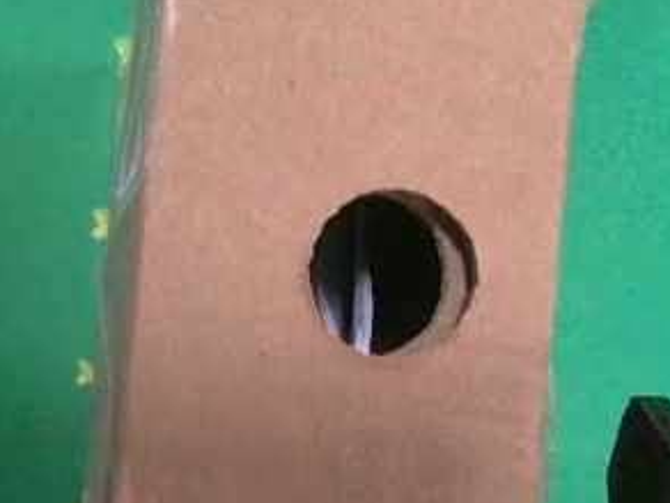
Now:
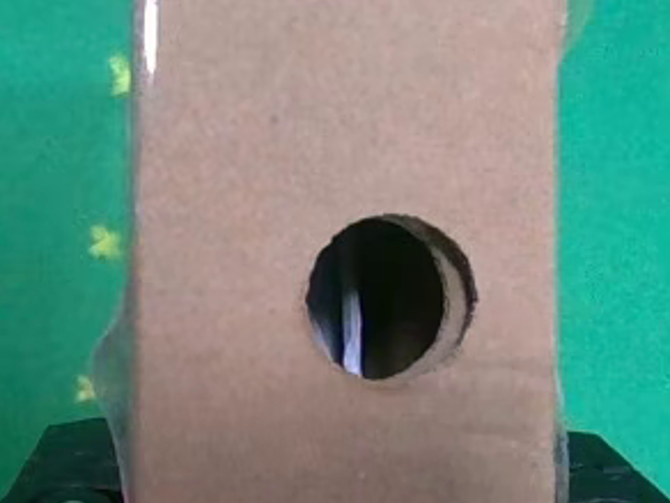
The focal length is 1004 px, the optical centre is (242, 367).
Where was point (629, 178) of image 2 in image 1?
[636, 173]
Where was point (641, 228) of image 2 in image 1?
[646, 225]
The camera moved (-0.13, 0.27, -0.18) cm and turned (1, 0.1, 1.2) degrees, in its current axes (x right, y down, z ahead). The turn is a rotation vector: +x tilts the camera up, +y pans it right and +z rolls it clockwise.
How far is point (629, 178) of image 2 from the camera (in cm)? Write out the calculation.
Match in image 1: (636, 173)
Lens distortion: small
With the camera's turn undone = (636, 173) rotated by (-1, -0.1, -1.2) degrees = (629, 183)
Disparity in y = 183 − 178 = 5 px, too small to triangulate
Depth ≈ 38.1 cm
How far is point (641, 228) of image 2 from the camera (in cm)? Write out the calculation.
Match in image 1: (646, 225)
Lens distortion: small
With the camera's turn undone = (646, 225) rotated by (-1, -0.1, -1.2) degrees = (640, 235)
Disparity in y = 235 − 228 = 7 px, too small to triangulate
Depth ≈ 37.9 cm
